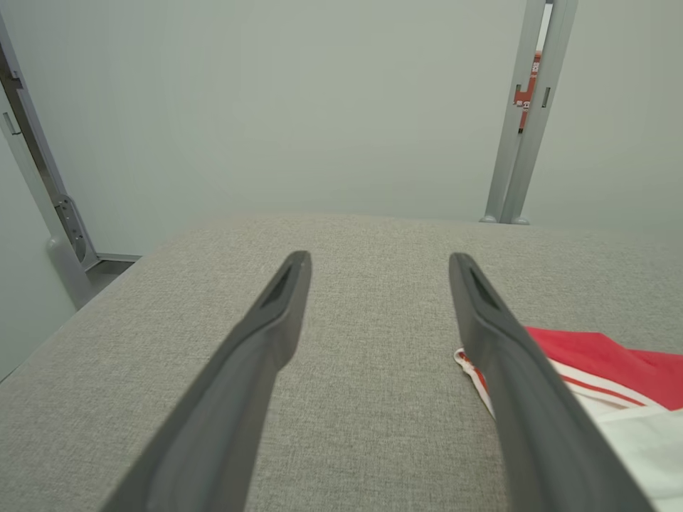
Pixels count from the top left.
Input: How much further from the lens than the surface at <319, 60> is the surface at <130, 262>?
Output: 335 mm
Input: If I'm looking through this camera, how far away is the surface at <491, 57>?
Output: 572 mm
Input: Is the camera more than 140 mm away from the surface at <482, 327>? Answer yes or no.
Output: no
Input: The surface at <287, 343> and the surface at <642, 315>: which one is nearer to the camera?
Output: the surface at <287, 343>
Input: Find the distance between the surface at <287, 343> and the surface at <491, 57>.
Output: 671 mm
